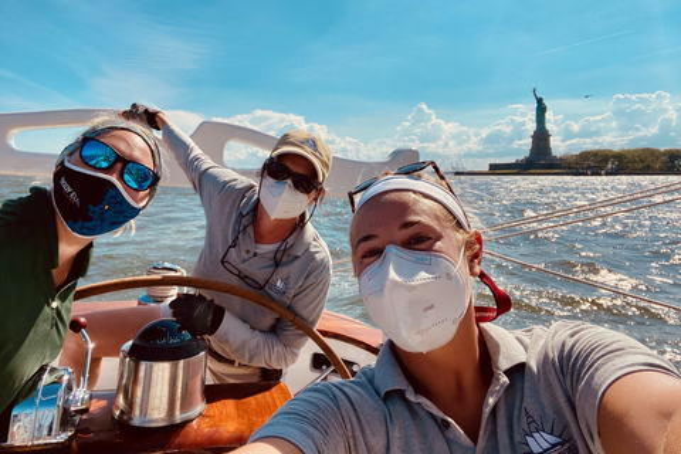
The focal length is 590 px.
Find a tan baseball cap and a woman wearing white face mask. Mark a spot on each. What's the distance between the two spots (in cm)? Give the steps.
Tan baseball cap: pixel (305, 151), depth ≈ 185.7 cm
Woman wearing white face mask: pixel (243, 257), depth ≈ 188.4 cm
Offset in the image plane ≈ 39.1 cm
Depth offset = 188.4 − 185.7 = 2.7 cm
Total distance = √(offset in the image plane² + depth offset²) = √(39.1² + 2.7²) = 39.2 cm
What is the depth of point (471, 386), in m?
1.16
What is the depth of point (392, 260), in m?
1.14
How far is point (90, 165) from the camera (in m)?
1.31
